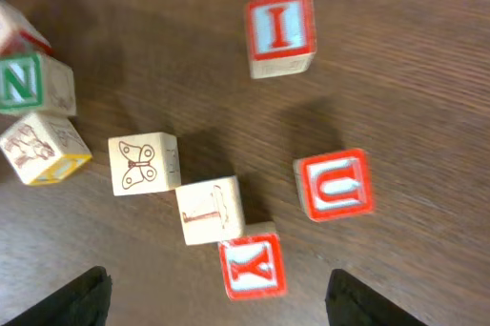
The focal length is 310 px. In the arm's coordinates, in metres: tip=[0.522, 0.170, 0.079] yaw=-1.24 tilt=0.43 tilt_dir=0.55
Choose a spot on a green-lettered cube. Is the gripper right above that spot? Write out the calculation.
Green-lettered cube: pixel (33, 77)
Going straight down, the gripper lands at: (229, 239)
Gap right in the image ≈ -0.107 m
Gap up in the image ≈ 0.084 m
Image right, in the arm's axes = (cos(yaw), sin(yaw)) = (cos(-1.24), sin(-1.24)) = (0.325, -0.946)
Image up, in the arm's axes = (-sin(yaw), cos(yaw)) = (0.946, 0.325)
Move = gap right * image right + gap up * image up = -0.107 * (0.325, -0.946) + 0.084 * (0.946, 0.325) = (0.045, 0.129) m
New position = tip + move = (0.522, 0.170) + (0.045, 0.129) = (0.567, 0.299) m
Distance to move = sqrt(0.045^2 + 0.129^2) = 0.137 m
Lined up (within 0.02 m)? 0.137 >= 0.02, so no
